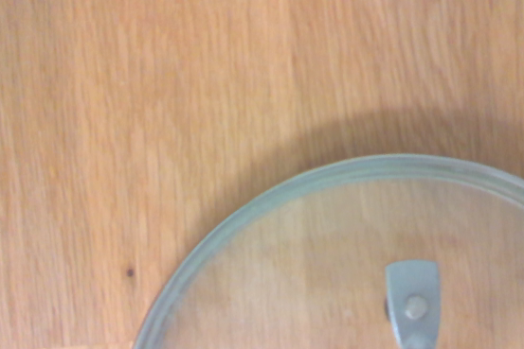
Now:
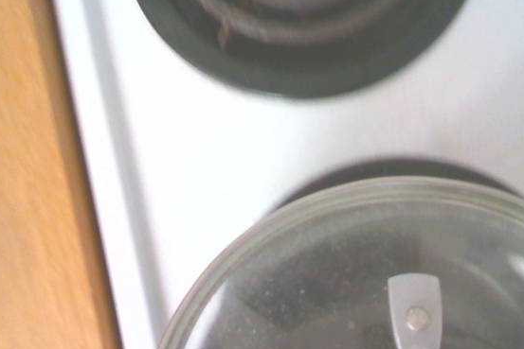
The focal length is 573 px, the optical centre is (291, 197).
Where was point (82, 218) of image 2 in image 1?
out of view
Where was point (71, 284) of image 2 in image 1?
out of view
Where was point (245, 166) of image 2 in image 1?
out of view
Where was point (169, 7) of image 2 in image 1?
out of view
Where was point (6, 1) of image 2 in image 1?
out of view
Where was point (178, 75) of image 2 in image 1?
out of view
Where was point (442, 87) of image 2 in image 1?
out of view
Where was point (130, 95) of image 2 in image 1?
out of view
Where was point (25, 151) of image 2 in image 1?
out of view
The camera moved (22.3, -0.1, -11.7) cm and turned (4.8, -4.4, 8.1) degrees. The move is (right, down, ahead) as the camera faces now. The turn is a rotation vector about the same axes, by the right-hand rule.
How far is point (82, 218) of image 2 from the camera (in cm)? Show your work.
Same point in image 1: out of view, so can't triangulate
Depth by eye ≈ 29.0 cm
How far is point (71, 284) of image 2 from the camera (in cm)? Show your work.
Same point in image 1: out of view, so can't triangulate
Depth by eye ≈ 28.5 cm
